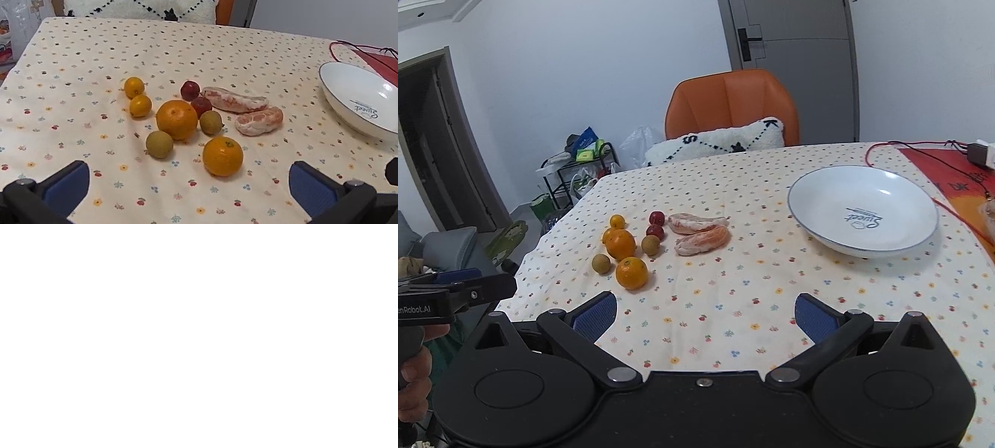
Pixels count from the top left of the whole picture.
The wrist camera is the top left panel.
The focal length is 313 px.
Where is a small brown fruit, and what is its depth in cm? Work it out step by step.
Location: (159, 144)
Edges: (148, 136), (170, 153)
Apparent span = sqrt((170 - 148)**2 + (153 - 136)**2) = 28 px
Physical span ~ 2.7 cm
Distance = focal length * physical span / apparent span = 313 * 2.7 / 28 = 30.2 cm
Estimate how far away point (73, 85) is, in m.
0.374
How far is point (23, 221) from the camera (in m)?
0.073
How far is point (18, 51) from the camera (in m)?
1.567
